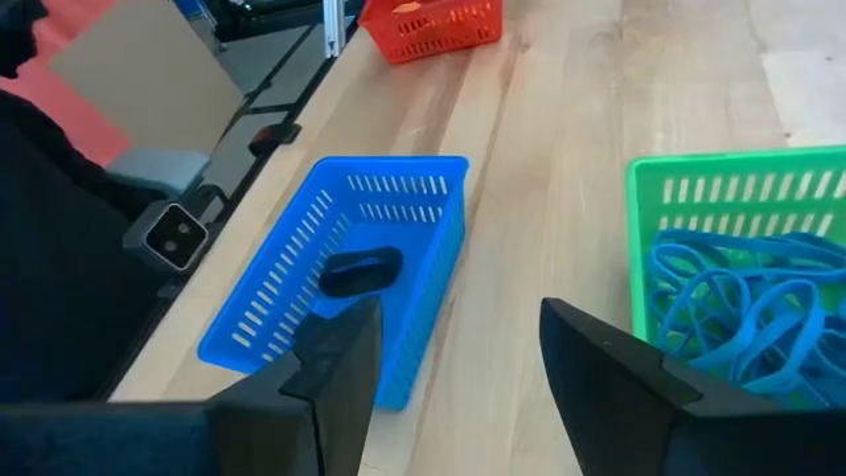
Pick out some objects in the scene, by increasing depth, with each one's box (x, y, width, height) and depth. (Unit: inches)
- green plastic basket: [627, 147, 219, 197]; 8.0 in
- black oval object: [319, 247, 84, 51]; 11.0 in
- blue plastic basket: [198, 156, 270, 254]; 11.6 in

